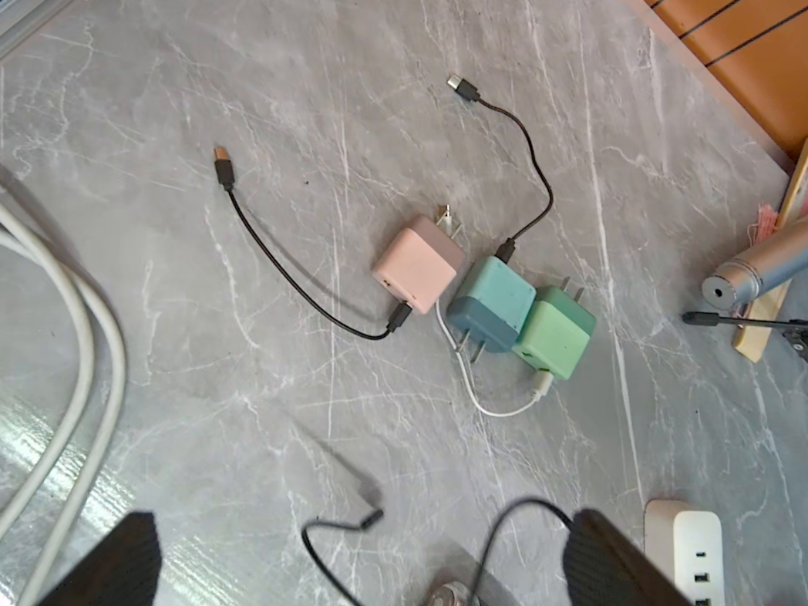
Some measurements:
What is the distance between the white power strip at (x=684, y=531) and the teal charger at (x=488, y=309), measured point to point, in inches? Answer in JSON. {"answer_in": 7.5}
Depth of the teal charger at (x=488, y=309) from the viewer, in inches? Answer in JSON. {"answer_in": 12.8}
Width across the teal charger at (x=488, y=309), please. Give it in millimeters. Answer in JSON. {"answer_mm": 46}
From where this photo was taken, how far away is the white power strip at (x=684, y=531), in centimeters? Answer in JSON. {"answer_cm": 33.9}
